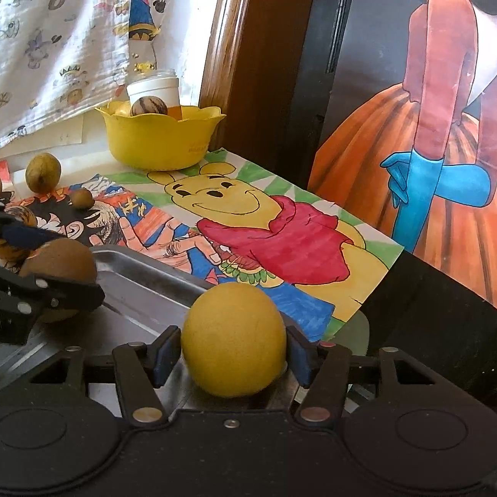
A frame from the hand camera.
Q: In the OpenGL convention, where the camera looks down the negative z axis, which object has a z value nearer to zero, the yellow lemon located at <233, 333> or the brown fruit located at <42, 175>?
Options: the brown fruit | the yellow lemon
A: the yellow lemon
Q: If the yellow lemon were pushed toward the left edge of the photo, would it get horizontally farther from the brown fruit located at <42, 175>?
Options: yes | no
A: no
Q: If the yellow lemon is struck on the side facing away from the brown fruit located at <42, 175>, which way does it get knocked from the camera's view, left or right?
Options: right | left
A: left
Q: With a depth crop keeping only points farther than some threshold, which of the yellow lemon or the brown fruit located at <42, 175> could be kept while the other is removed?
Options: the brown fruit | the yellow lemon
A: the brown fruit
